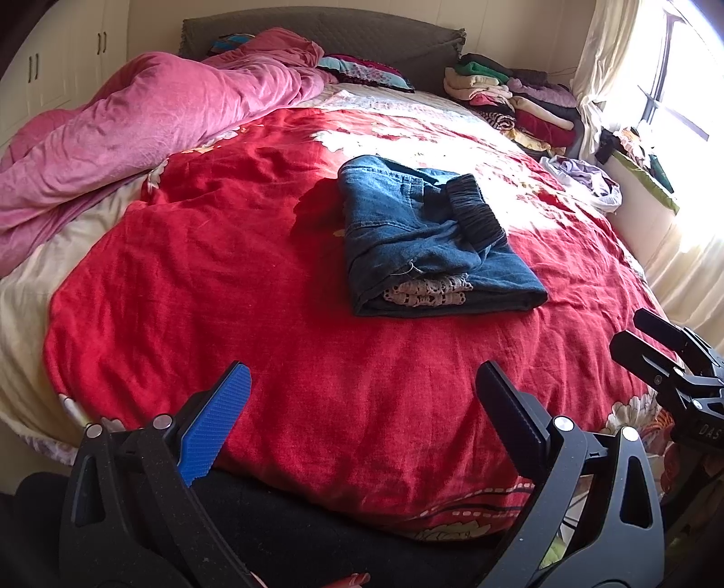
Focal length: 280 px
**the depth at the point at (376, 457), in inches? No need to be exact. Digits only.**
6

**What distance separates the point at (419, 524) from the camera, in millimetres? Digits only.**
146

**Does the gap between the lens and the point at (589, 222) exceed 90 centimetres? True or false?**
False

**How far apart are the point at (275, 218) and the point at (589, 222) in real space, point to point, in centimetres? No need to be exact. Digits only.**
54

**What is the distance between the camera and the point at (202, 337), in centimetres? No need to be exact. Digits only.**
17

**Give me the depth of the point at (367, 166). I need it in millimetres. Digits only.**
277

